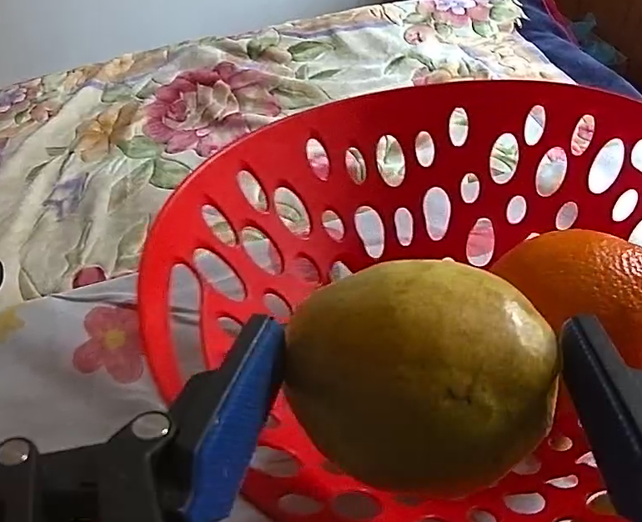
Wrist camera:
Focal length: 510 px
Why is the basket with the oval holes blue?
The basket with the oval holes is actually red, not blue.
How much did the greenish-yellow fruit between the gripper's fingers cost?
I can't tell its price from the photo.
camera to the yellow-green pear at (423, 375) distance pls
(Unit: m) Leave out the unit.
0.096
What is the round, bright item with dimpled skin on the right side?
An orange
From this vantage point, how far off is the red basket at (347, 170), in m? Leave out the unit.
0.259
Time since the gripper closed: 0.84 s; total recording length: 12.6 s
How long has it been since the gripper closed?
0.84 s
